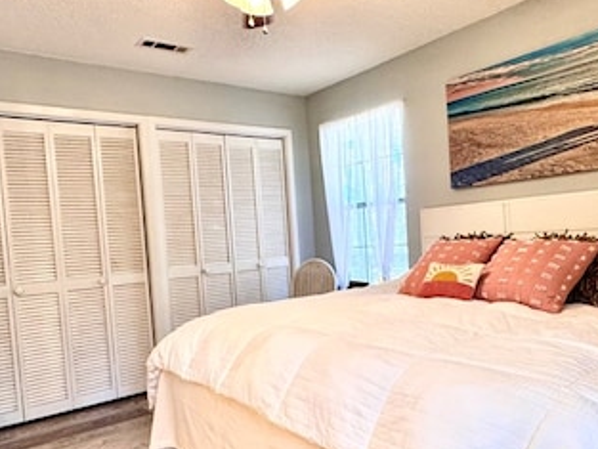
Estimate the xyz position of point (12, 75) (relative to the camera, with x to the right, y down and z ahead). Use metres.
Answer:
(-1.80, -0.92, 3.29)

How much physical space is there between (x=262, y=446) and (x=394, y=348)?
0.63 m

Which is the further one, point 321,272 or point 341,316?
point 321,272

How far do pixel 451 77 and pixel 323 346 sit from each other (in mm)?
2415

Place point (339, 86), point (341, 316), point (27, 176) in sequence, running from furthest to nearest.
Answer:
point (339, 86), point (27, 176), point (341, 316)

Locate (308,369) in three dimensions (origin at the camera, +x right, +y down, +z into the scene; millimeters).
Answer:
(33, 453, 1499)

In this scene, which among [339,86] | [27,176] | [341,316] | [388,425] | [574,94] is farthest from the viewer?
[339,86]

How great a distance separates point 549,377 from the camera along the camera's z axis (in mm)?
1092

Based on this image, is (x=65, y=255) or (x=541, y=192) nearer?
(x=541, y=192)

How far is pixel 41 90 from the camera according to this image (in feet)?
11.1

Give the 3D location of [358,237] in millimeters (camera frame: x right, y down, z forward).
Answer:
(498, 126, 4068)

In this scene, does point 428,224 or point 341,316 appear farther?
point 428,224

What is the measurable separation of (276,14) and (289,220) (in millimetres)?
1895

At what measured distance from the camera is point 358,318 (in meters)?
1.86

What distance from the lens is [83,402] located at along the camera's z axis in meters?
3.41

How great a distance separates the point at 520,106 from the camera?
9.61 feet

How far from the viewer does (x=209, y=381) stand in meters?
1.88

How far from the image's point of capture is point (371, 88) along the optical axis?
395 centimetres

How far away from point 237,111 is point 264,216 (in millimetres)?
893

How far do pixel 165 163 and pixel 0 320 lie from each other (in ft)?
4.97

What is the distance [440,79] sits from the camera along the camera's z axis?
3.40 metres

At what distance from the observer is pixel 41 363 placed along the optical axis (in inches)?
129

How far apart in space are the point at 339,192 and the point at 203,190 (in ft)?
3.67
